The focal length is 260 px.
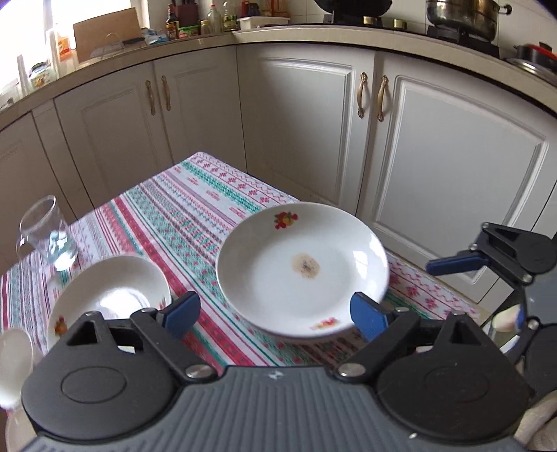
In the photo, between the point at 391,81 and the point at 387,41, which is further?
the point at 391,81

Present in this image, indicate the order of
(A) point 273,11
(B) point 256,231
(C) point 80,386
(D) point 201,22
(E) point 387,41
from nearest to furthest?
(C) point 80,386, (B) point 256,231, (E) point 387,41, (D) point 201,22, (A) point 273,11

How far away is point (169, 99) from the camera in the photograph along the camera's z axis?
838mm

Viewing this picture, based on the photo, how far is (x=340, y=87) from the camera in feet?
2.272

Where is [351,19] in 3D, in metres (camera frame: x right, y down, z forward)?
(0.265, -0.755, 0.647)

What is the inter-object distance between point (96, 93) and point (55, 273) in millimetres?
666

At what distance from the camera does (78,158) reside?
0.692m

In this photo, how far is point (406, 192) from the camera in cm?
74.2

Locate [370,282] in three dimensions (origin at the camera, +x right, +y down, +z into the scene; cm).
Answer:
(10.2, 5.1, 26.2)

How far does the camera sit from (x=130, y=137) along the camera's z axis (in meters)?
0.810

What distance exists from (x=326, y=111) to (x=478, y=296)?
836 mm

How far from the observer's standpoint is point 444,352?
0.057 m

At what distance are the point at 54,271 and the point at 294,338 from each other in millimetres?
401

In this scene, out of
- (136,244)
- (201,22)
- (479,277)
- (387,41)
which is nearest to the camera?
(136,244)

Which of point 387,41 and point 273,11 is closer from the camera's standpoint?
point 387,41

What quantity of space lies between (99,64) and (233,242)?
0.789 meters

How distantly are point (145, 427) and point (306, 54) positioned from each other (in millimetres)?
923

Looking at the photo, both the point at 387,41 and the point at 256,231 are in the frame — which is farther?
the point at 387,41

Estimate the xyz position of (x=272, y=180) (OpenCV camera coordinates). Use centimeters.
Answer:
(-1.3, -25.8, 122.9)

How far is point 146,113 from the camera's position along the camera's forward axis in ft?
2.645

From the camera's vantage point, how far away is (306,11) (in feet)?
3.284

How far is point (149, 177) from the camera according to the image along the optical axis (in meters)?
0.953

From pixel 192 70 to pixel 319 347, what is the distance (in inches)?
40.31
